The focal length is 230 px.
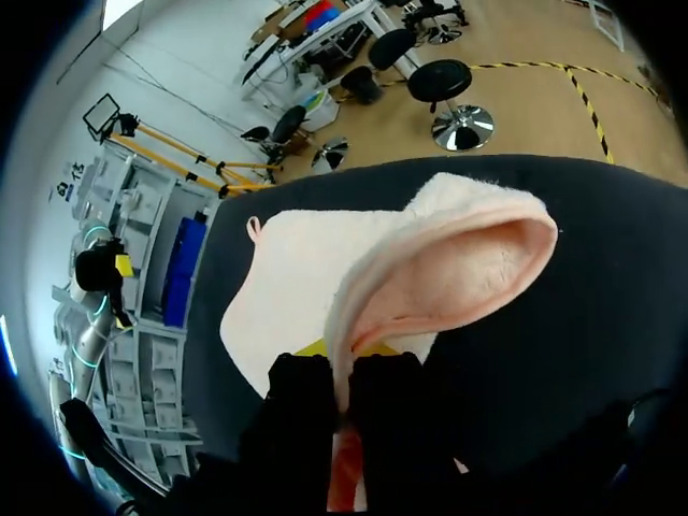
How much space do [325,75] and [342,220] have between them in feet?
9.324

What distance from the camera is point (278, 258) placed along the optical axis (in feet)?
0.880

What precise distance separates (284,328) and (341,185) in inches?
6.98

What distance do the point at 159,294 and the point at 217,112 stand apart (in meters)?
1.847

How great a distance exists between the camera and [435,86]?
715mm

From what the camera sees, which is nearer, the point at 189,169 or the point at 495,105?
the point at 495,105

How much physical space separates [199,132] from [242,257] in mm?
2115

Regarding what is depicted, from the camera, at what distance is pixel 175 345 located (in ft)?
4.521

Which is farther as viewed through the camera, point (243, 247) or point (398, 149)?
point (398, 149)

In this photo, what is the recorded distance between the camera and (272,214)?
351 millimetres

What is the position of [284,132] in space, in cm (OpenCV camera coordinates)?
(-40.6, -77.1, 122.6)

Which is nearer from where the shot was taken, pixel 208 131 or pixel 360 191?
pixel 360 191

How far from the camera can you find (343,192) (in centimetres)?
25.8

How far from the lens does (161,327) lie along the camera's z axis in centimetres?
127.7

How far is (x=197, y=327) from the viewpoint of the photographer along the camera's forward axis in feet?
1.523

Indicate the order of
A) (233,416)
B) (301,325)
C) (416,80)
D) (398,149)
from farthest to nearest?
1. (398,149)
2. (416,80)
3. (233,416)
4. (301,325)

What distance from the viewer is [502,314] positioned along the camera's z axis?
0.125m

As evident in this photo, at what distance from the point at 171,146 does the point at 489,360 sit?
2.422 m

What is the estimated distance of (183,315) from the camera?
140.8 centimetres

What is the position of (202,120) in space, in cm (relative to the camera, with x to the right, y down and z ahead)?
(-143.2, -132.0, 157.2)

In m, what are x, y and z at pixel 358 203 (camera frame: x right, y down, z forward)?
(0.010, -0.056, 0.238)

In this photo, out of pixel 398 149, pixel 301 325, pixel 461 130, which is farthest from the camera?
pixel 398 149

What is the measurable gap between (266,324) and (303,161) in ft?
6.141
